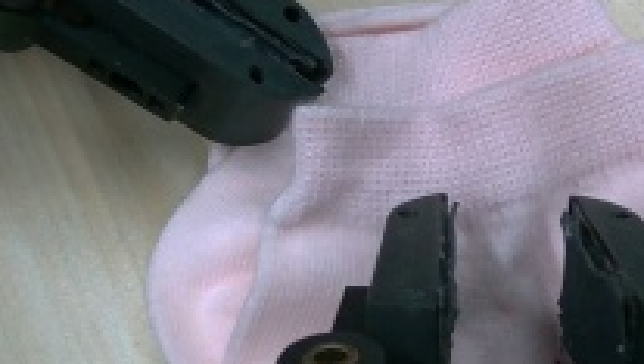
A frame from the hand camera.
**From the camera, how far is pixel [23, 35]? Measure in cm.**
About 11.3 centimeters.

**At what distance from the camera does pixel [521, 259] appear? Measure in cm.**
About 9.5 centimeters.

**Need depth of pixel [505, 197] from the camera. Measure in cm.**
About 9.6 centimeters.

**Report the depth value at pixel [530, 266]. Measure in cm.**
About 9.5 centimeters.

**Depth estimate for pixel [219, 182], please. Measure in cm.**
About 12.2 centimeters.

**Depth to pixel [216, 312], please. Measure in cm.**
About 11.1 centimeters.

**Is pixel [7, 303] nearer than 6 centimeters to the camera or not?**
No.

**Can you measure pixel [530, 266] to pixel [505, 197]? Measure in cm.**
About 1.1 centimeters.

